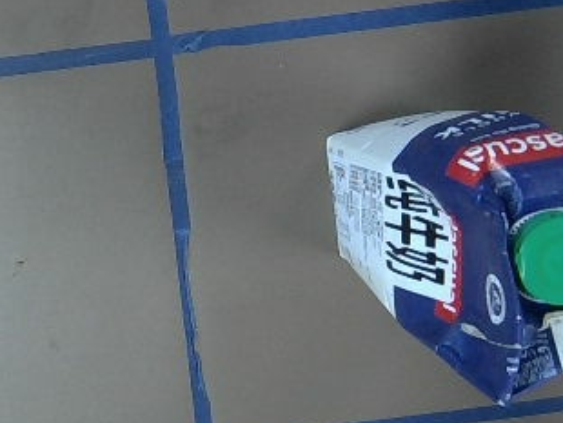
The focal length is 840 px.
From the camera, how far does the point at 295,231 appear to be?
0.482 metres

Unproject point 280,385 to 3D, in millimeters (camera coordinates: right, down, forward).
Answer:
(-1, 103, 502)

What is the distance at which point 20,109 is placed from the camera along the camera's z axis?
1.451 feet

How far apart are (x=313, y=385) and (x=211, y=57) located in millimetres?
201

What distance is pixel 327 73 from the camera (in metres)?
0.464

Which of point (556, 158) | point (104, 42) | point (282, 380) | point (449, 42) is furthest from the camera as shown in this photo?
point (282, 380)

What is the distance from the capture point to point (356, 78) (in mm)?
468

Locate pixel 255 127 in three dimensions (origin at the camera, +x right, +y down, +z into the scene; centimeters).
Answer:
(-1.5, -4.6, 46.5)

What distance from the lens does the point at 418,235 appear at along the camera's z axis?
1.181 ft

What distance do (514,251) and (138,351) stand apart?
253 millimetres

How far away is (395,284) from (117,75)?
0.186 meters

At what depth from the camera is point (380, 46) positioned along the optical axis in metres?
0.465

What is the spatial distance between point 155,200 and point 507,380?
9.11 inches

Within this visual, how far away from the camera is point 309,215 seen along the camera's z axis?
48.1 cm

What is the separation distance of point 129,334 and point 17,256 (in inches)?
3.10

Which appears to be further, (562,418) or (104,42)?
(562,418)

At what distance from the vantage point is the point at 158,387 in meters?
0.491

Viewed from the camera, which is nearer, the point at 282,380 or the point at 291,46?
the point at 291,46

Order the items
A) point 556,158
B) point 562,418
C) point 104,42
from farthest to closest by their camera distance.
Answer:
point 562,418
point 104,42
point 556,158

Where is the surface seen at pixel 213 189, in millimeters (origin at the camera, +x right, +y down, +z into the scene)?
(-38, -12, 469)

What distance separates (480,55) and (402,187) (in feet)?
0.470

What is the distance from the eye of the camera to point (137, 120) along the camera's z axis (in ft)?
1.489
